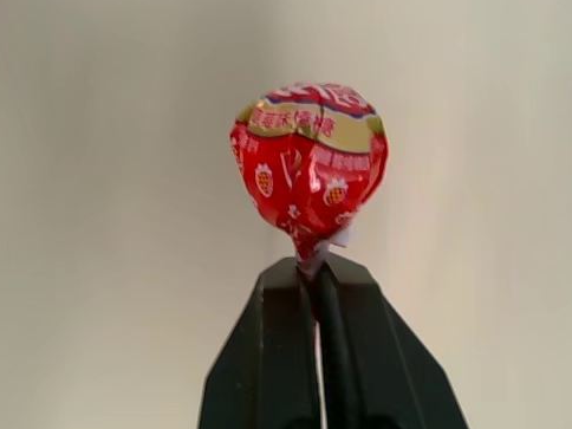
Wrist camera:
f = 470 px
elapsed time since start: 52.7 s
Looking at this photo, is the surface at (213, 379) farther from the camera than the surface at (362, 116)? True or false?

false

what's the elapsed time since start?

52.7 s

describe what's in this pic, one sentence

A red-wrapped lollipop is held between two dark gripper fingers against a plain, pale background.

Say how far the surface at (363, 336) is from the red lollipop at (310, 155). Roughly is fine.

32 millimetres

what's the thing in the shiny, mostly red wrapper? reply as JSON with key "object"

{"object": "lollipop"}

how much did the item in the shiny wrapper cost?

I can't tell its price from the photo.

